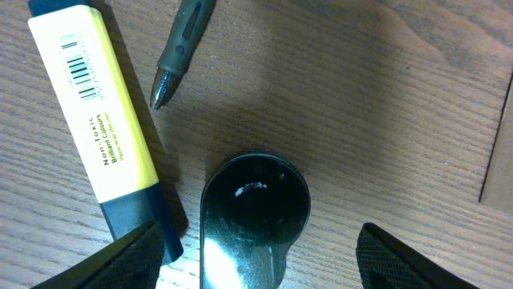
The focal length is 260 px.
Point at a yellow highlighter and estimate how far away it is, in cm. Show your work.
Pixel: (66, 25)
Edge pixels: (74, 141), (135, 117)
Size in the image = sqrt((135 - 74)**2 + (141 - 117)**2) = 66 px
Actual size ~ 2.4 cm
Depth = focal length * actual size / size in the image = 260 * 2.4 / 66 = 9.5 cm
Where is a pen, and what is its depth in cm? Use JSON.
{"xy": [193, 21], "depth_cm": 10.7}
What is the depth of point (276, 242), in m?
0.11
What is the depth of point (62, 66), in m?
0.10
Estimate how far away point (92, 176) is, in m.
0.10
